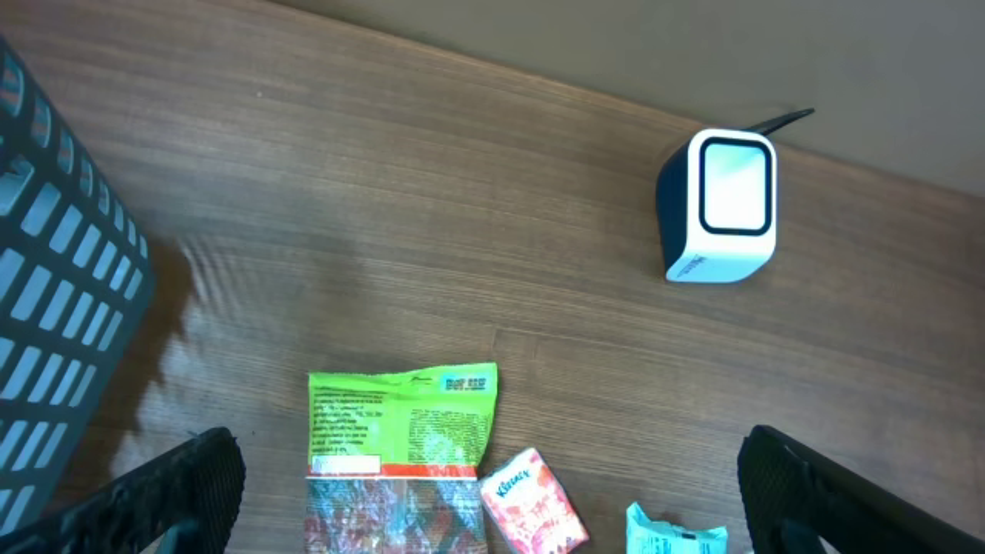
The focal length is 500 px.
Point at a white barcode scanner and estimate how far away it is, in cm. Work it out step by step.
Pixel: (716, 182)
Edge pixels: (661, 172), (775, 204)
Size in pixels = sqrt((775 - 661)^2 + (204 - 172)^2) = 118 px
Physical size ≈ 10.3 cm
Distance = focal length * physical size / size in pixels = 500 * 10.3 / 118 = 43.6 cm
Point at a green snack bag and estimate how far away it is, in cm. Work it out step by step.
Pixel: (402, 423)
Edge pixels: (308, 458), (479, 458)
Size in pixels = 479 - 308 = 171 px
Physical size ≈ 12.1 cm
Distance = focal length * physical size / size in pixels = 500 * 12.1 / 171 = 35.4 cm
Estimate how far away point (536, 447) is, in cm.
40.1
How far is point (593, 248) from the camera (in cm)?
47.3
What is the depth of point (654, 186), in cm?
51.1
